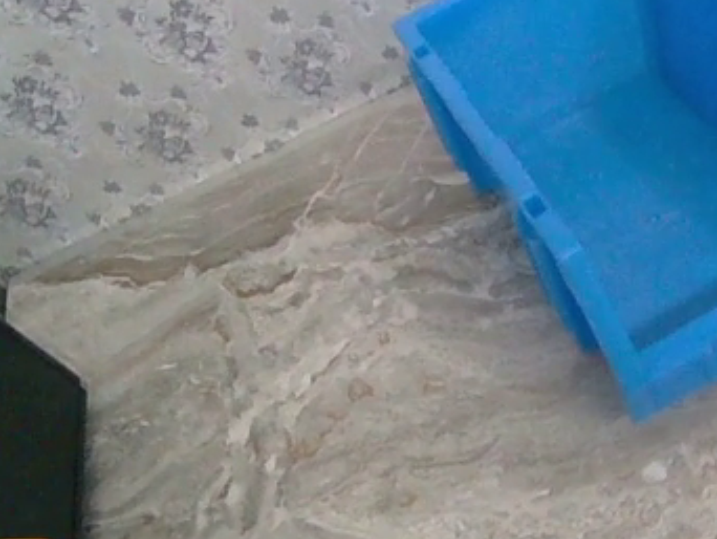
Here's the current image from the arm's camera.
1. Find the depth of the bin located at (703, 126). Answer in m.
approximately 0.464 m
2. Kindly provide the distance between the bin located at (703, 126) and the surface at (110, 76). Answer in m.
approximately 0.391 m
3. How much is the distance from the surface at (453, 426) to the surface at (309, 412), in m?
approximately 0.087 m
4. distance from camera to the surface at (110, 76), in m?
approximately 0.583 m
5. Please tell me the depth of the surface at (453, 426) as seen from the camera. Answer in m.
approximately 0.422 m
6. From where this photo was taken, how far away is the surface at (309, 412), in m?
approximately 0.464 m
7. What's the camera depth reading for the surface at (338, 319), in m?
approximately 0.497 m
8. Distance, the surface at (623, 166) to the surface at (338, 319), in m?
approximately 0.192 m
